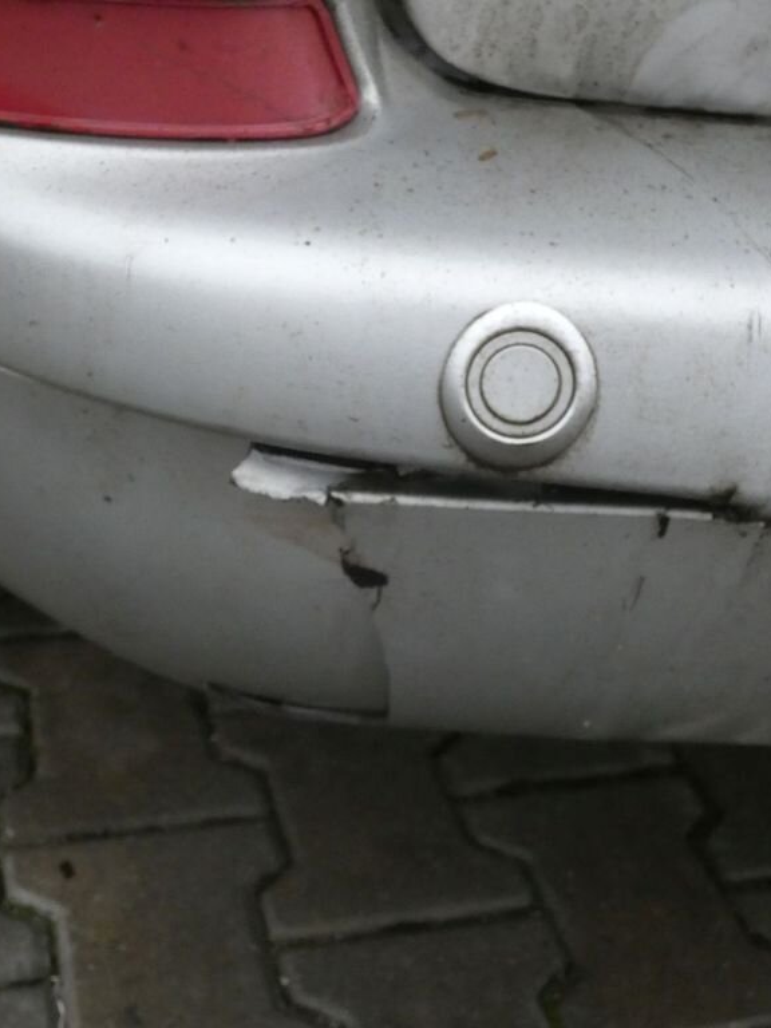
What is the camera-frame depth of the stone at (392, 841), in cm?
92.5
